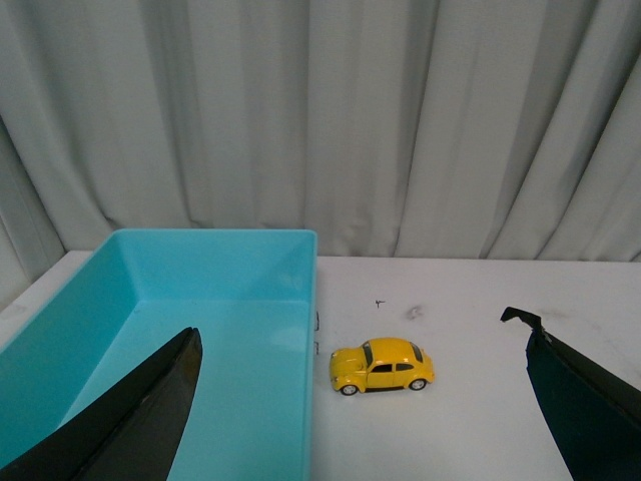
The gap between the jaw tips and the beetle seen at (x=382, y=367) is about 30.0 cm.
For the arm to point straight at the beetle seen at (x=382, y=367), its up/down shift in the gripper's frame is 22.2 cm down.
